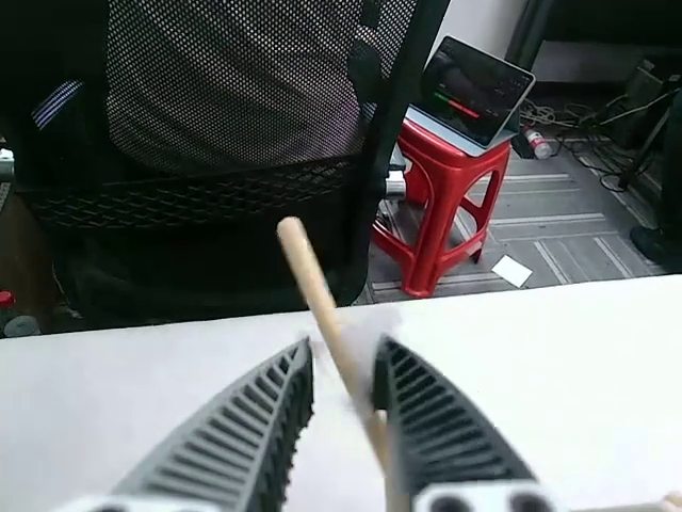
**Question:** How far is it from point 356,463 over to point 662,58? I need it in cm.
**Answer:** About 256.6 cm, straight-line.

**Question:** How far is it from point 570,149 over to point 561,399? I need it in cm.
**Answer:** About 212.5 cm, straight-line.

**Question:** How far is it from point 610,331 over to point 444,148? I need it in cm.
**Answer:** About 82.6 cm, straight-line.

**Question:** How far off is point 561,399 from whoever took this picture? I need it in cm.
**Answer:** Depth: 36.5 cm.

